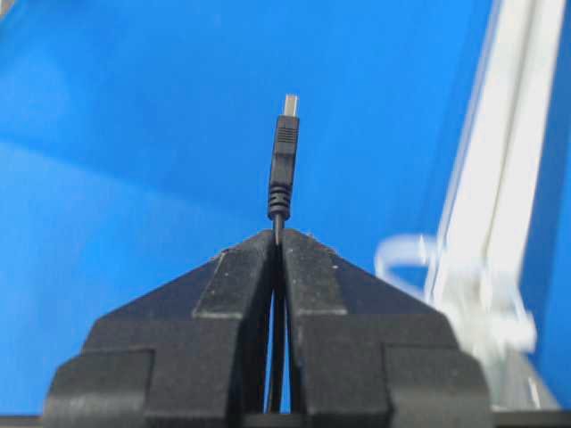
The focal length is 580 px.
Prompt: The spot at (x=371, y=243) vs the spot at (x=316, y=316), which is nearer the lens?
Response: the spot at (x=316, y=316)

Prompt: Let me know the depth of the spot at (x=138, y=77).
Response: 298 mm

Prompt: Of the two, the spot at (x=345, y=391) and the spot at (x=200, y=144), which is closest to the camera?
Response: the spot at (x=345, y=391)

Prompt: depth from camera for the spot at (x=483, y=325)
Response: 205 mm

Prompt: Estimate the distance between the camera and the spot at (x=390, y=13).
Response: 318 mm

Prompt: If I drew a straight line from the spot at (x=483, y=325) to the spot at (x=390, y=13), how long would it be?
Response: 189 mm

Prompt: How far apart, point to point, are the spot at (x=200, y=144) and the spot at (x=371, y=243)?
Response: 95 mm

